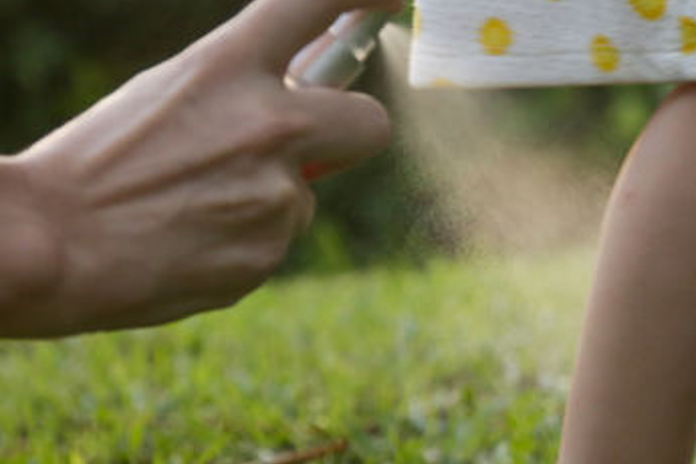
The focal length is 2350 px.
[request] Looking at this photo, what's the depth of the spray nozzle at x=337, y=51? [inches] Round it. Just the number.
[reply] 30
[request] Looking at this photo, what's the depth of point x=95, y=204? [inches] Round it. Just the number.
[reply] 28
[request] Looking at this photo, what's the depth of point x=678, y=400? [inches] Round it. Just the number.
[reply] 34
